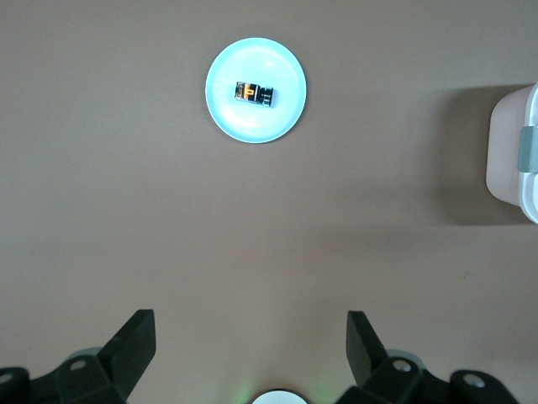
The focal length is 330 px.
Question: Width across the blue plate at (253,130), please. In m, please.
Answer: Somewhere near 0.185m.

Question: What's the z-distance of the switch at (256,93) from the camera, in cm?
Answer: The switch at (256,93) sits about 57.7cm away.

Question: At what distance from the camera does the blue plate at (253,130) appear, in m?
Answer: 0.618m, roughly.

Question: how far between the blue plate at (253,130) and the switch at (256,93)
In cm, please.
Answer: Close to 6.9cm.

